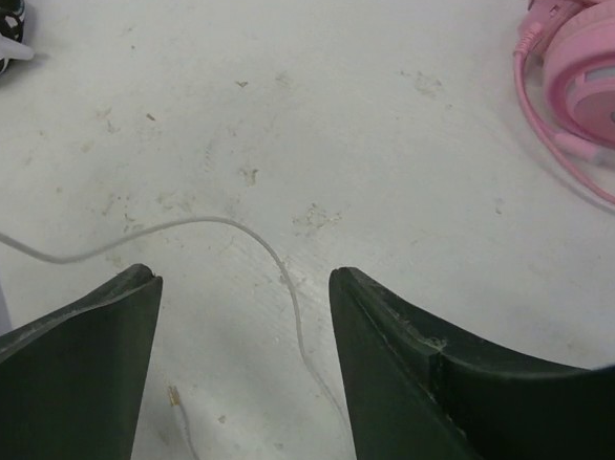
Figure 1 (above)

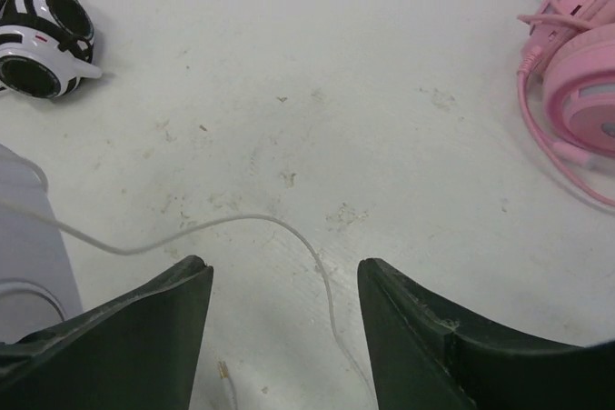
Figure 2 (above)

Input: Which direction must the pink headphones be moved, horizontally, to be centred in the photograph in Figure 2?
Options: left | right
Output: left
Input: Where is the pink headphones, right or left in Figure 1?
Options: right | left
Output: right
